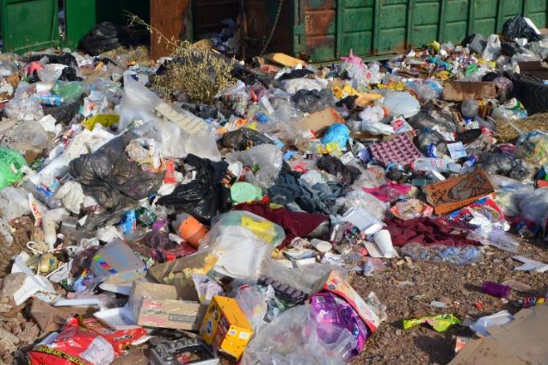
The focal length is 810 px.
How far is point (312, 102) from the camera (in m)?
6.973
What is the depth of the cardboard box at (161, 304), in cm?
376.2
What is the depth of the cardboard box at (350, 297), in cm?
375.6
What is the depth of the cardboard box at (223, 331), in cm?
353.7
